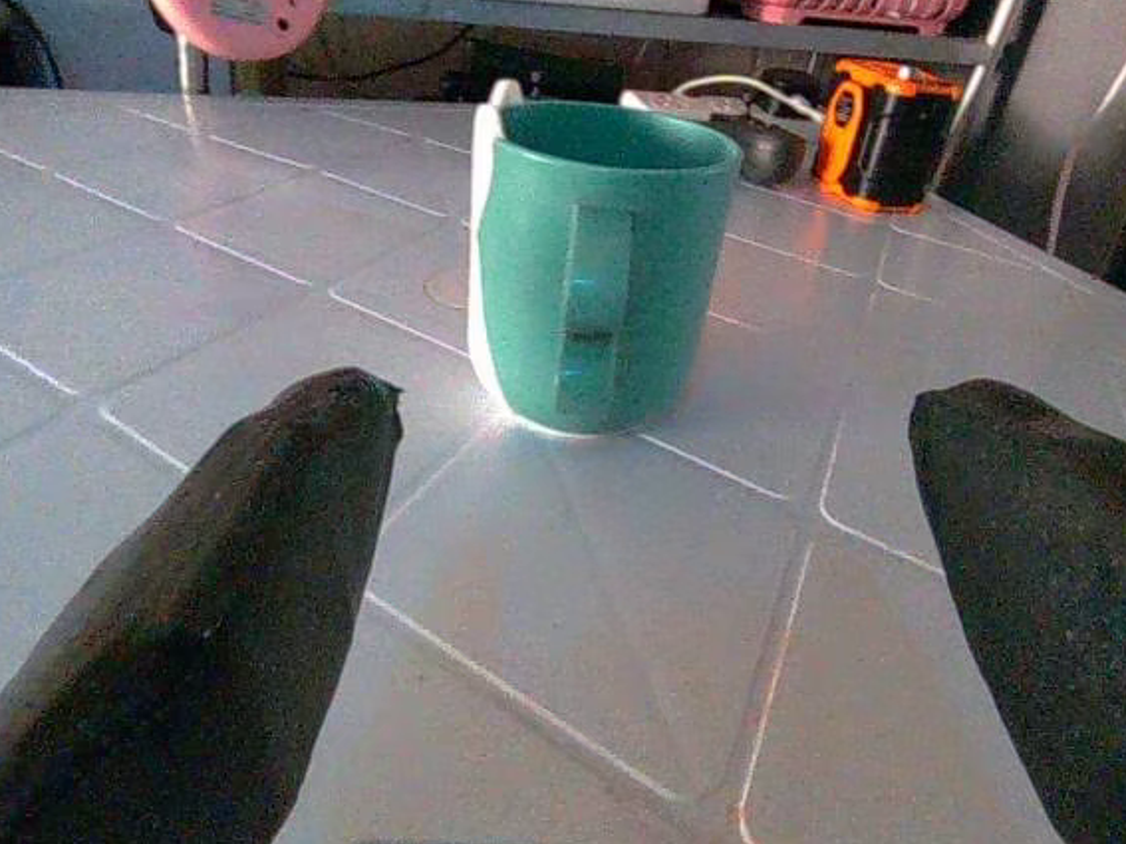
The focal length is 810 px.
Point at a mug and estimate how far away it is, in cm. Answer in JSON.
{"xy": [592, 267], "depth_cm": 22.2}
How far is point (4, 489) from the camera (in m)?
0.218
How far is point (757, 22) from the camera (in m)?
0.712
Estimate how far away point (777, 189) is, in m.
0.563
